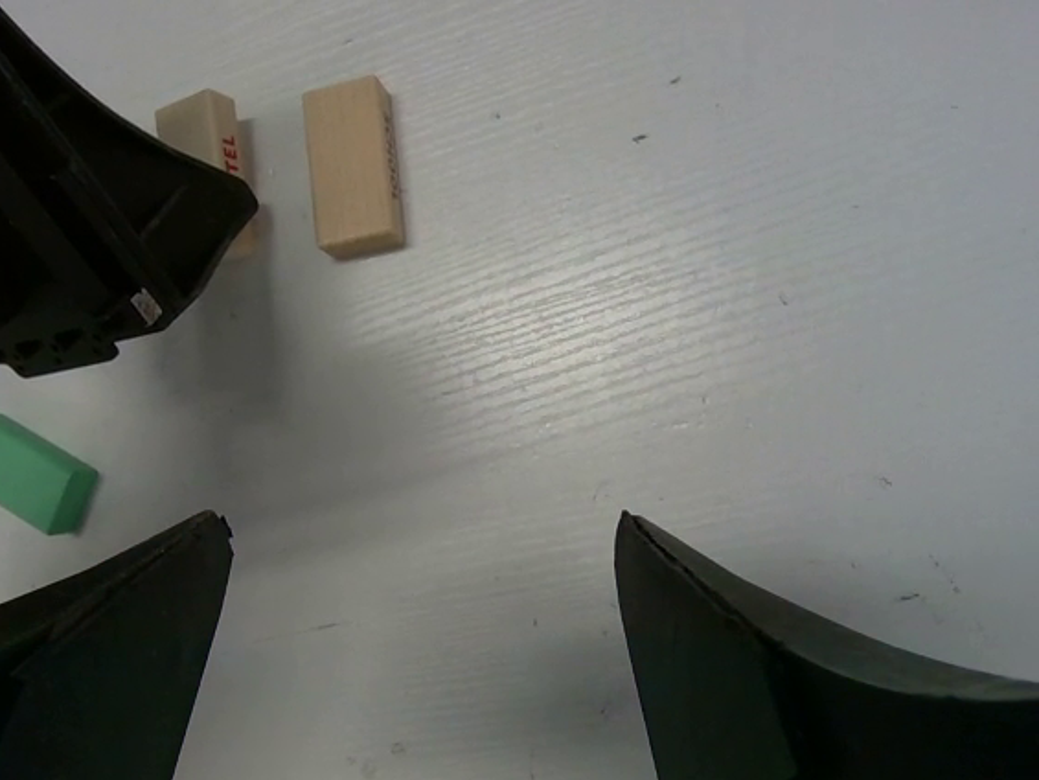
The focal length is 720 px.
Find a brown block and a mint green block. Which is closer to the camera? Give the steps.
Brown block: pixel (350, 114), depth ~ 25.8 cm
Mint green block: pixel (2, 460), depth ~ 29.9 cm
Comparison: 25.8 < 29.9
Closer: brown block
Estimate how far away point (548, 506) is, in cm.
25.3
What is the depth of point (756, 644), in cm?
8.3
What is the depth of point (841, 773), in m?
0.064
